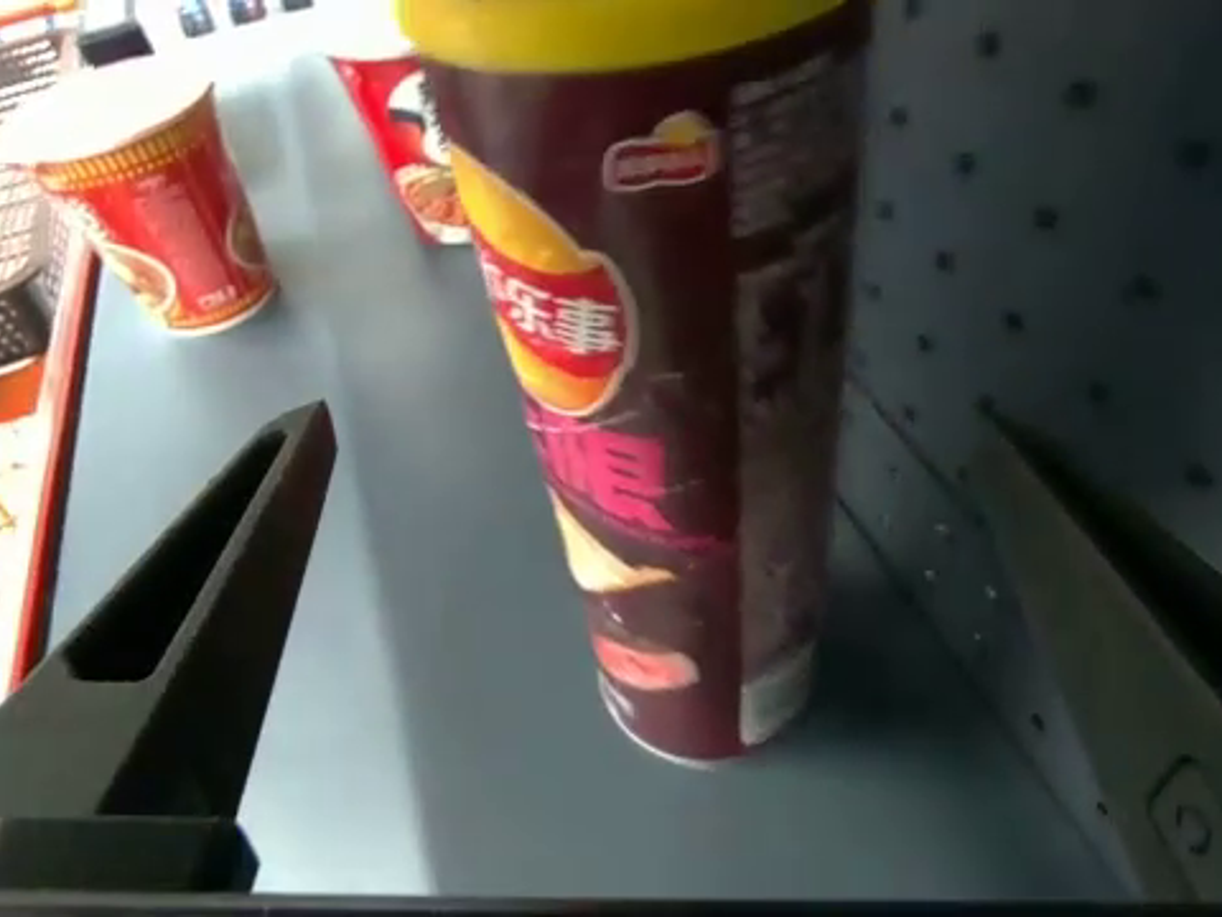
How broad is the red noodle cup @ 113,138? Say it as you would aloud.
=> Seventy-six millimetres
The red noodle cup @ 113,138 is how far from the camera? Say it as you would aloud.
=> Three hundred thirty-five millimetres
